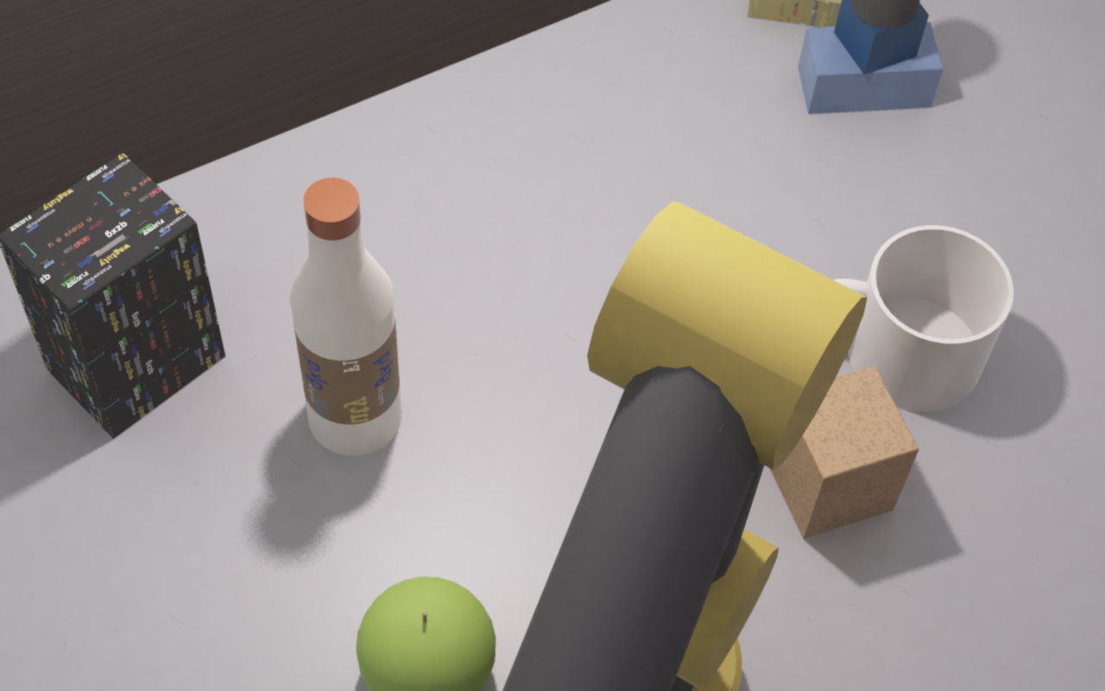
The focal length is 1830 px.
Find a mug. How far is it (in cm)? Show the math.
Location: (935, 303)
Opposite edges: (879, 249), (977, 381)
Span in pixels = √((977 - 879)² + (381 - 249)²) = 164 px
True span ≈ 10.7 cm
Distance = focal length × true span / span in pixels = 1830 × 10.7 / 164 = 119.4 cm
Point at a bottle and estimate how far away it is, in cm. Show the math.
Location: (345, 327)
Opposite edges: (293, 323), (394, 309)
Span in pixels = √((394 - 293)² + (323 - 309)²) = 102 px
True span ≈ 5.8 cm
Distance = focal length × true span / span in pixels = 1830 × 5.8 / 102 = 104.1 cm
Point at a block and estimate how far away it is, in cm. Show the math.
Location: (870, 91)
Opposite edges: (799, 71), (941, 63)
Span in pixels = √((941 - 799)² + (71 - 63)²) = 142 px
True span ≈ 10.1 cm
Distance = focal length × true span / span in pixels = 1830 × 10.1 / 142 = 130.2 cm
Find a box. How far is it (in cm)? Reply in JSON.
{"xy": [848, 457], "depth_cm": 108.1}
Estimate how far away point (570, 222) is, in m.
1.27
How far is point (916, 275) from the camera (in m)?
1.21
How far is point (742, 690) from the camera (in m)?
1.09
